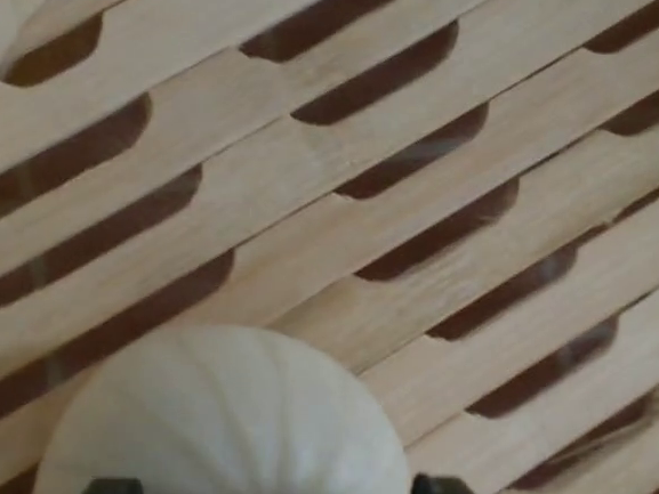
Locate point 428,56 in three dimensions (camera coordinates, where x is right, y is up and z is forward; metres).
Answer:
(0.015, 0.030, 0.166)

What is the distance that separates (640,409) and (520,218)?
0.04 m

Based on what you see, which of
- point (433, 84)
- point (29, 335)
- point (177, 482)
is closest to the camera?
point (177, 482)

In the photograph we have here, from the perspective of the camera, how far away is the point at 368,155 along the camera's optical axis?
0.526ft

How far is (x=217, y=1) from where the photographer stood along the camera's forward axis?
15.7 cm

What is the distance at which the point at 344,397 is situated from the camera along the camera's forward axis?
0.414 ft

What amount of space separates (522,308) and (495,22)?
0.150 ft

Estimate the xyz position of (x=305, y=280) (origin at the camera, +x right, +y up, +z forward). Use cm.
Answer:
(-0.4, -0.5, 15.5)

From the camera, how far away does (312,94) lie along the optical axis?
160 mm

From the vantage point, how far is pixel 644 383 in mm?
168

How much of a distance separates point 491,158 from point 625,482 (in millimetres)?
55

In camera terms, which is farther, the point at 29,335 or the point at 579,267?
the point at 579,267

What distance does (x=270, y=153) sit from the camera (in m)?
0.16

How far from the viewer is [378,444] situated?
126 mm

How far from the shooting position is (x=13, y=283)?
14.4 centimetres

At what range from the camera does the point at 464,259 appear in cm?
16.2

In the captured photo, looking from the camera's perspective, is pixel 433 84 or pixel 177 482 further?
pixel 433 84

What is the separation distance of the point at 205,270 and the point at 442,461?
0.05m

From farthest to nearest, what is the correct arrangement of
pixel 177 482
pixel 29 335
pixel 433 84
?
pixel 433 84, pixel 29 335, pixel 177 482

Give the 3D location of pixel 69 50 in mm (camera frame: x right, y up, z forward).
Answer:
(-39, 29, 152)

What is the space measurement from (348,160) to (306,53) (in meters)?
0.02

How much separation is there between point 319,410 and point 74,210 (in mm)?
50

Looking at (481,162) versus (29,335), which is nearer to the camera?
(29,335)
